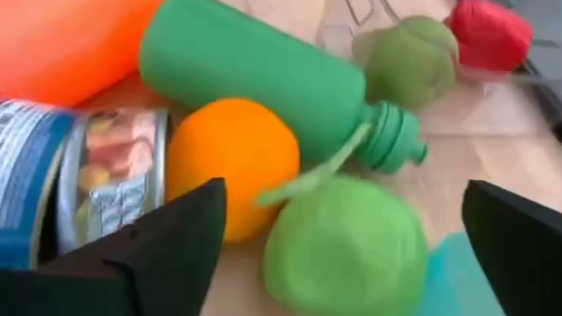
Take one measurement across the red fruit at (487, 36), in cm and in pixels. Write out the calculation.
Physical size ~ 6.3 cm
Edges: (479, 70), (496, 3)
Size in the image = sqrt((496 - 479)**2 + (70 - 3)**2) = 69 px
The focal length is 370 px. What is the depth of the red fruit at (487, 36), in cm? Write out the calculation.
Depth = focal length * physical size / size in the image = 370 * 6.3 / 69 = 33.8 cm
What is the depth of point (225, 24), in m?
0.202
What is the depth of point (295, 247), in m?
0.160
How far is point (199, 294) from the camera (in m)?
0.086
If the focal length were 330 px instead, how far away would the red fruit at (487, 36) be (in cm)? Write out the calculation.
Depth = focal length * physical size / size in the image = 330 * 6.3 / 69 = 30.1 cm
